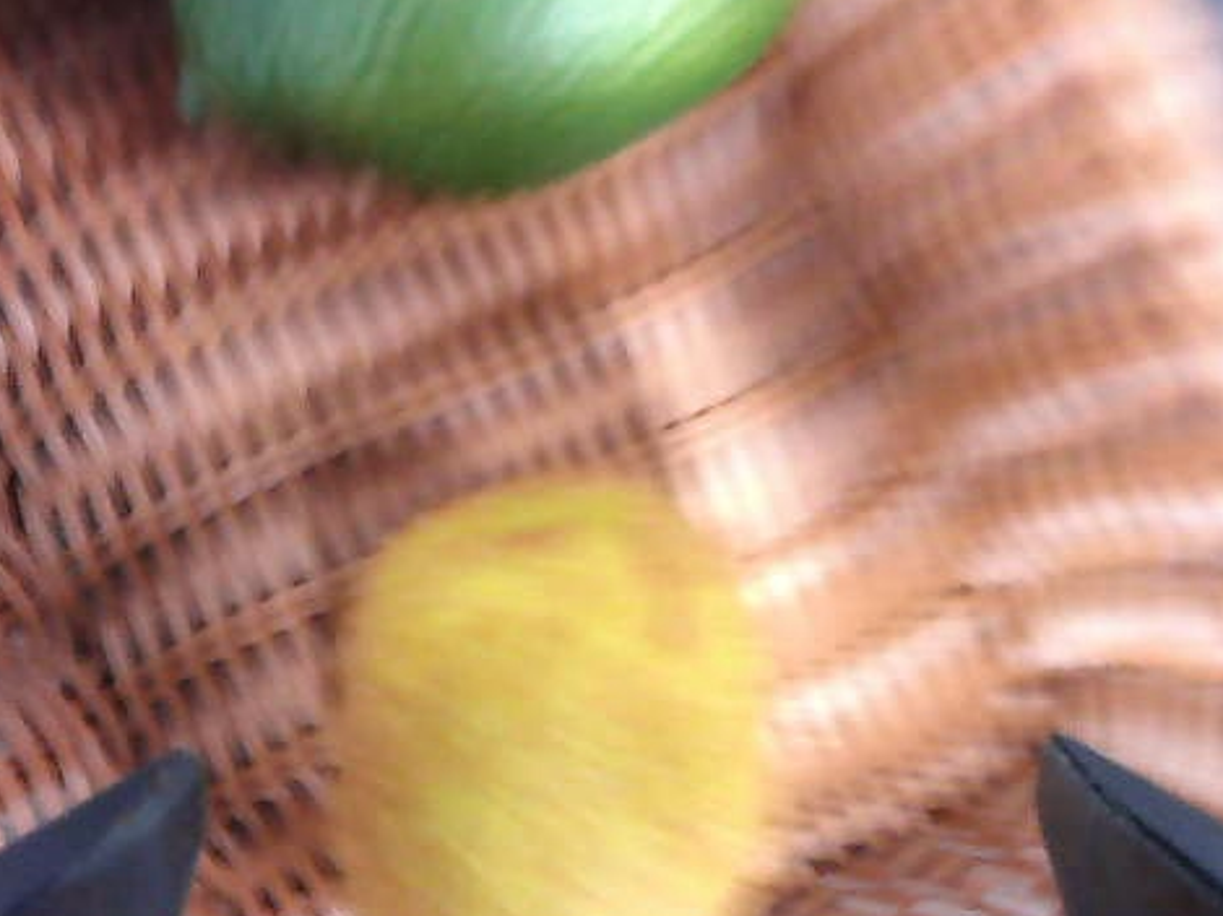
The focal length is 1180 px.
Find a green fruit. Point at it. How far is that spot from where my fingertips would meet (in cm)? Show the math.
Where the fingertips would meet: pixel (635, 777), depth ≈ 12.3 cm
Green fruit: pixel (477, 14), depth ≈ 13.6 cm
Ahead = object depth - fingertip depth = 13.6 - 12.3 = 1.3 cm
Right of the fingertips ≈ -1.8 cm
Down from the fingertips ≈ -8.5 cm
Distance = √(ahead² + right² + down²) = √(1.3² + (-1.8)² + (-8.5)²) = 8.8 cm
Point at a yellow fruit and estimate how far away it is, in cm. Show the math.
Location: (547, 750)
Edges: (334, 757), (774, 743)
Size in the image = √((774 - 334)² + (757 - 743)²) = 440 px
True size ≈ 5.5 cm
Depth = focal length × true size / size in the image = 1180 × 5.5 / 440 = 14.8 cm
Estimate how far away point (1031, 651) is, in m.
0.188
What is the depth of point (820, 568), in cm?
19.1
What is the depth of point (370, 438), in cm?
18.2
